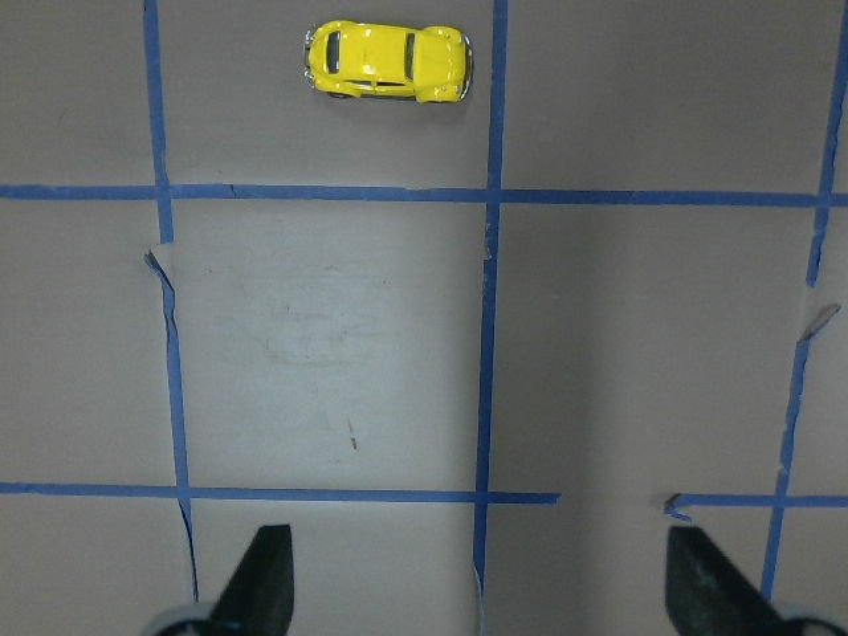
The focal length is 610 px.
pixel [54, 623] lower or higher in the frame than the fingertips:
Lower.
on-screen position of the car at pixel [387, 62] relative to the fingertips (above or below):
Above.
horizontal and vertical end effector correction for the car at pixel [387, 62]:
Left 4.1 centimetres / up 19.7 centimetres.
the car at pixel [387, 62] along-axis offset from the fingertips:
26.6 centimetres.
